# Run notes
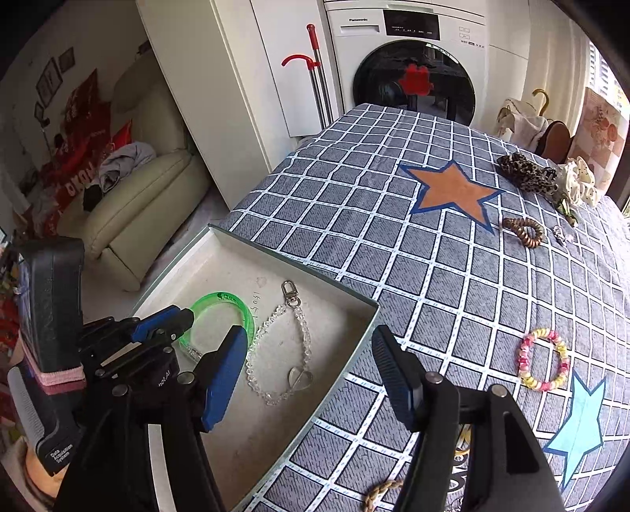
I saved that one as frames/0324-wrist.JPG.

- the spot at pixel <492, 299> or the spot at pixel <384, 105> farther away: The spot at pixel <384, 105>.
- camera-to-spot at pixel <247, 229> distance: 29.5 centimeters.
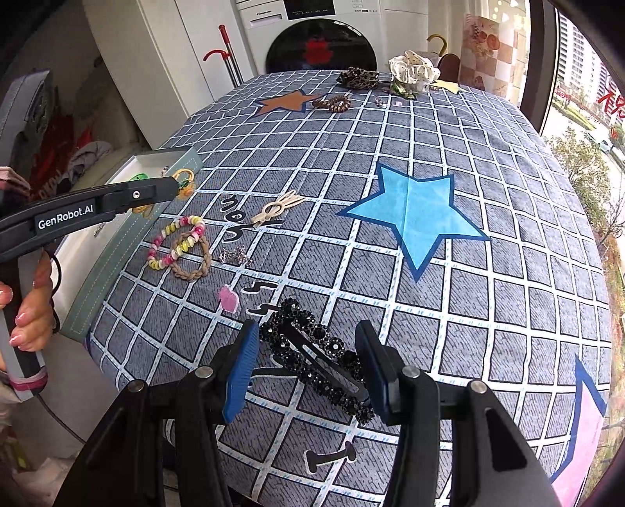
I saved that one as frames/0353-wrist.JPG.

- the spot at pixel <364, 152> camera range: 25.6 centimeters.
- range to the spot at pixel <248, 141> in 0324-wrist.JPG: 73.3 centimeters.
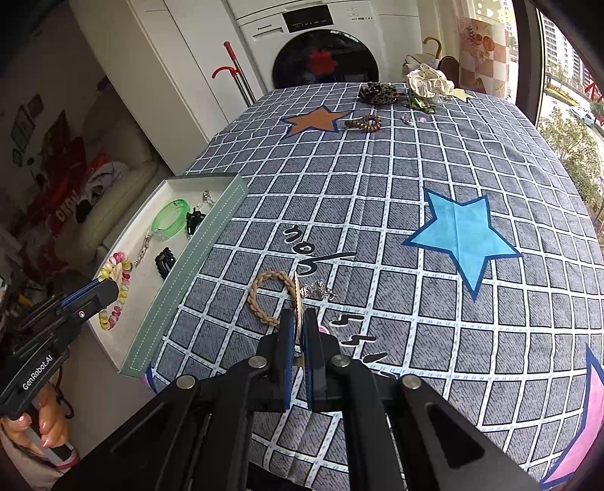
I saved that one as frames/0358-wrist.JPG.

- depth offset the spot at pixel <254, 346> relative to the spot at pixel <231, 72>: -49.9 centimeters.
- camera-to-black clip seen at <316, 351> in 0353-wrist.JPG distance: 11.1 centimeters.
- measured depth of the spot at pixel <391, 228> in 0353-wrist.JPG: 19.0 centimeters.
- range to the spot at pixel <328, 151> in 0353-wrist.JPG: 26.4 centimeters.
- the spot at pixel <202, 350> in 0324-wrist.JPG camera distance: 20.4 centimeters.
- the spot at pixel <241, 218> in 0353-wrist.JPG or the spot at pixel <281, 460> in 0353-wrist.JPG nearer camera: The spot at pixel <281, 460> in 0353-wrist.JPG.
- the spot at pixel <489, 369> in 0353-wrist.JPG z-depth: 11.3 centimeters.
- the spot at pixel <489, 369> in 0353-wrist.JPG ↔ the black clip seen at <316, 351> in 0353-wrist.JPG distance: 12.0 centimeters.
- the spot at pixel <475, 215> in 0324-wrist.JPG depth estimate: 23.8 centimeters.
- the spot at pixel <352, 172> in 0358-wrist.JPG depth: 27.6 centimeters.
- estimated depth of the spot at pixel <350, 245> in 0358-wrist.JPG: 22.1 centimeters.
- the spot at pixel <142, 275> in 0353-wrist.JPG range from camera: 20.5 centimeters.
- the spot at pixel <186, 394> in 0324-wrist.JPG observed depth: 6.6 centimeters.
